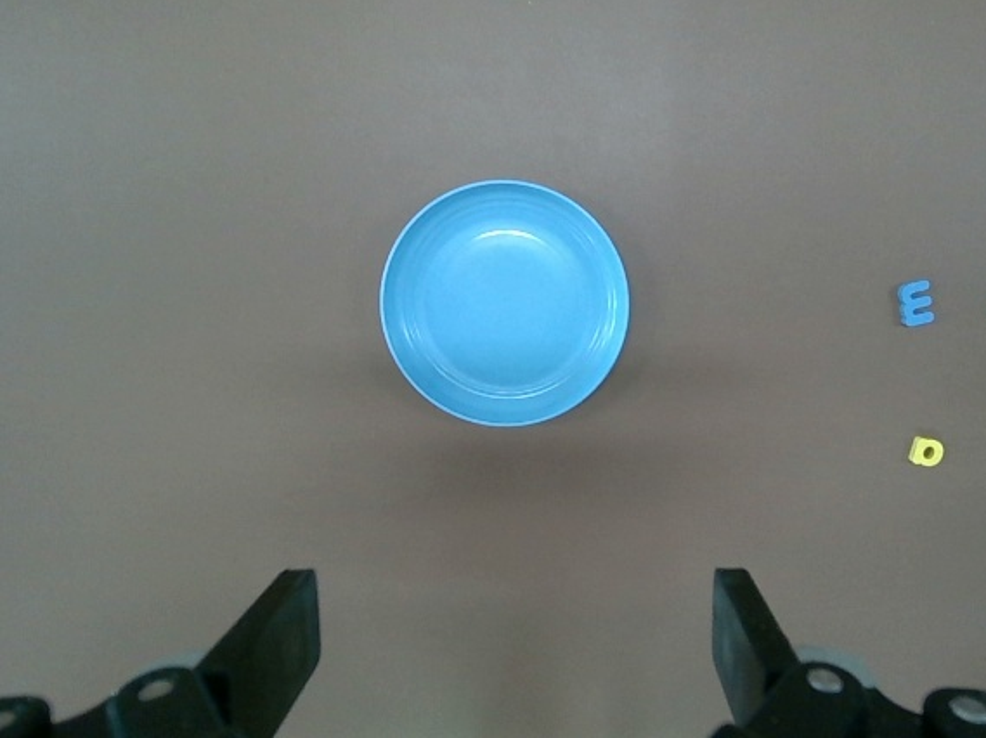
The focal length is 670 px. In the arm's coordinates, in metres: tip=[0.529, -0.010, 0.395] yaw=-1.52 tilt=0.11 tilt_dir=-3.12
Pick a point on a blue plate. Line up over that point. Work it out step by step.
Blue plate: at (503, 283)
Where the gripper would land: (548, 310)
Error right in the picture ≈ -0.037 m
Error up in the picture ≈ 0.023 m
Picture right, in the arm's axes = (cos(yaw), sin(yaw)) = (cos(-1.52), sin(-1.52)) = (0.051, -0.999)
Picture up, in the arm's axes = (-sin(yaw), cos(yaw)) = (0.999, 0.051)
Move = error right × picture right + error up × picture up = -0.037 × (0.051, -0.999) + 0.023 × (0.999, 0.051) = (0.021, 0.038) m
Target = tip + move = (0.529, -0.010) + (0.021, 0.038) = (0.550, 0.028) m
Length of the move = √(0.021² + 0.038²) = 0.043 m
Lined up before moving (within 0.02 m)? 0.043 ≥ 0.02, so no
